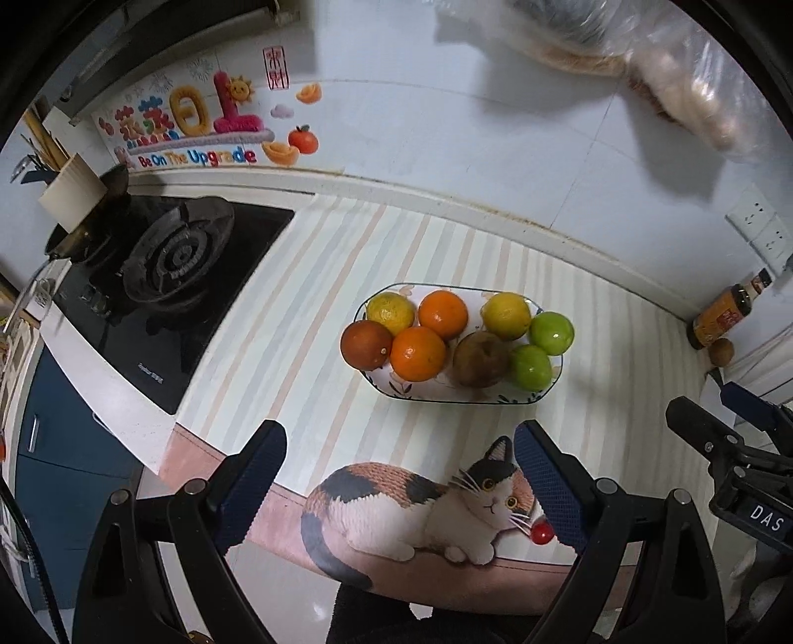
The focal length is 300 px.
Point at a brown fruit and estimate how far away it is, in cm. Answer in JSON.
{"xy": [365, 345], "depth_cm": 30.9}
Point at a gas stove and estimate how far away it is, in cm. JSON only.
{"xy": [152, 292], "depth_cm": 38.9}
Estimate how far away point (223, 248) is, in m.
0.417
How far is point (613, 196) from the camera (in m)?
0.334
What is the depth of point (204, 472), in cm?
30.7
